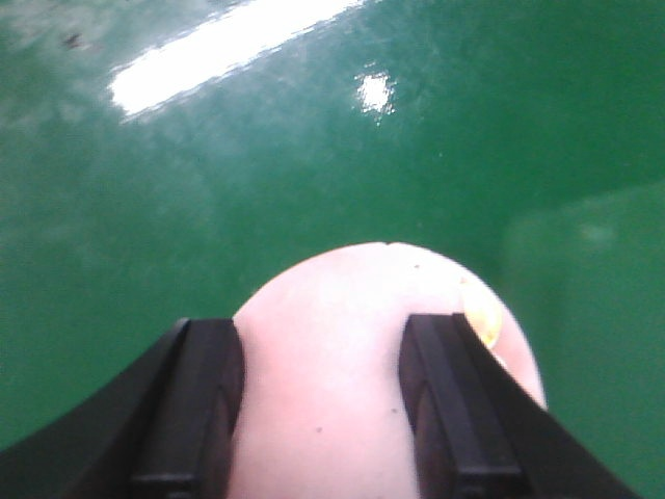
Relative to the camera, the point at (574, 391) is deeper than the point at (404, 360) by 0.059 meters.
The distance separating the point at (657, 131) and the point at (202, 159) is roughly 0.148 meters.
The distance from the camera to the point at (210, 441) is 0.084 meters.
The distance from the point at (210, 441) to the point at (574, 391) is 0.133 meters.
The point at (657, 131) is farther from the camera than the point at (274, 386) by 0.050 meters.
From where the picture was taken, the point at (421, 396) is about 0.096 meters away.
